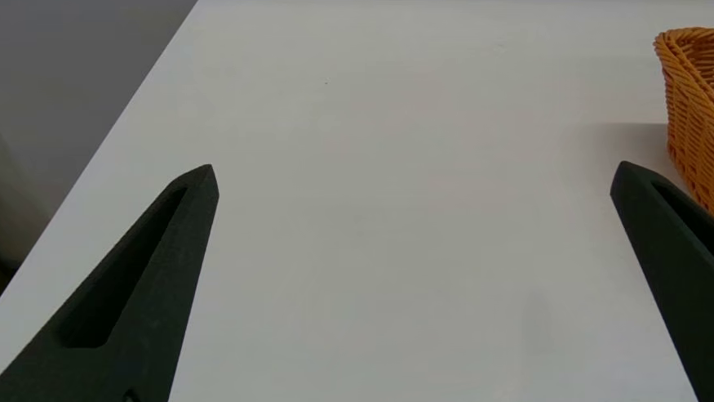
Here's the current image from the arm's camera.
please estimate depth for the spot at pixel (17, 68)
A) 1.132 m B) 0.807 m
B)

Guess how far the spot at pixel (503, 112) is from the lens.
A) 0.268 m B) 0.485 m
B)

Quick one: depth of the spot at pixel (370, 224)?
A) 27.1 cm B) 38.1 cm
B)

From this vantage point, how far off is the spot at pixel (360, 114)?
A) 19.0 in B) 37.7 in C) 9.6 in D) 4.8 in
A)

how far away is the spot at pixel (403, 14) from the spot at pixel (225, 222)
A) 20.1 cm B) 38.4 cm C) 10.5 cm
B)

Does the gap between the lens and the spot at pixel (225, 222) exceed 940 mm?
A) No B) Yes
A)

